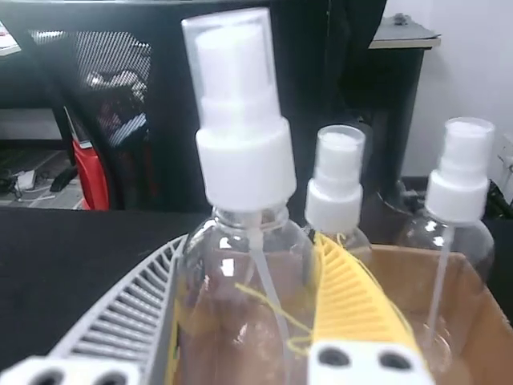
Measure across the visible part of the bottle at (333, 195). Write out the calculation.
True span ≈ 2.2 cm
Edge pixels: (307, 197), (362, 194)
Span in pixels = √((362 - 307)² + (197 - 194)²) = 55 px
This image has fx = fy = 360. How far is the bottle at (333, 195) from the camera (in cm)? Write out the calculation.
Distance = focal length · true span / span in pixels = 360 · 2.2 / 55 = 14.4 cm
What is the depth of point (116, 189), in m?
0.728
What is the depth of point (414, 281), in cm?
18.4
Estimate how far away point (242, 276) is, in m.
0.099
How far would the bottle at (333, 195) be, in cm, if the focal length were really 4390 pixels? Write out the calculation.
Distance = focal length · true span / span in pixels = 4390 · 2.2 / 55 = 175.6 cm
